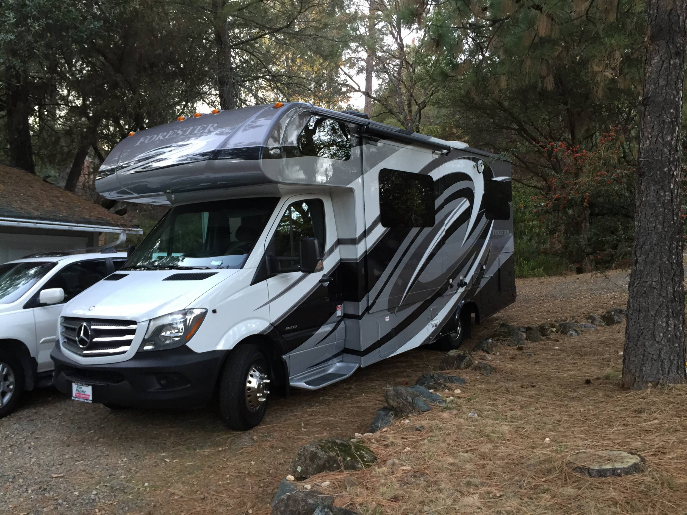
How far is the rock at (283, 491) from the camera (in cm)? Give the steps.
Edges: (270, 504), (296, 486)
Physical size ≈ 19.8 cm
Size in pixels = √((296 - 270)² + (504 - 486)²) = 32 px
Focal length ≈ 600 px
Depth = focal length × physical size / size in pixels = 600 × 19.8 / 32 = 371.2 cm
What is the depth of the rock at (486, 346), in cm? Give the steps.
Edges: (476, 344), (496, 348)
Physical size ≈ 26.3 cm
Size in pixels = √((496 - 476)² + (348 - 344)²) = 20 px
Depth = focal length × physical size / size in pixels = 600 × 26.3 / 20 = 789.0 cm
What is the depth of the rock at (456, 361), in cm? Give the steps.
Edges: (440, 363), (474, 361)
Physical size ≈ 38.1 cm
Size in pixels = √((474 - 440)² + (363 - 361)²) = 34 px
Depth = focal length × physical size / size in pixels = 600 × 38.1 / 34 = 672.4 cm
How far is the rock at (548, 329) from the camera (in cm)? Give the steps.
Edges: (536, 328), (556, 328)
Physical size ≈ 28.0 cm
Size in pixels = 556 - 536 = 20 px
Depth = focal length × physical size / size in pixels = 600 × 28.0 / 20 = 840.0 cm
